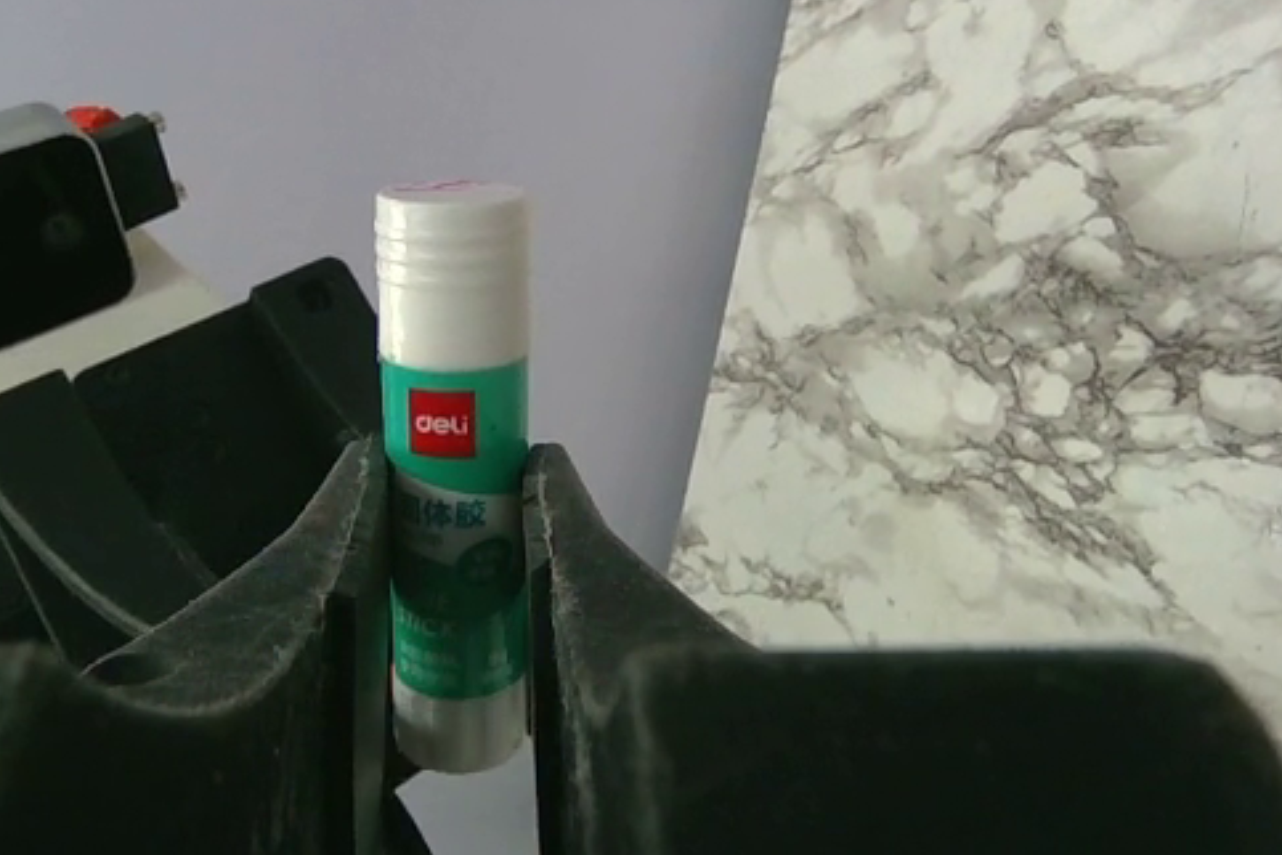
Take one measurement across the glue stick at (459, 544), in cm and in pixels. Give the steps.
Physical span ≈ 7.9 cm
Edges: (450, 184), (465, 771)
Span in pixels = √((465 - 450)² + (771 - 184)²) = 587 px
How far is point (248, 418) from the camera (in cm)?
21.2
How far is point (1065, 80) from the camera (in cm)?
52.2
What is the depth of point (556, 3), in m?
0.761
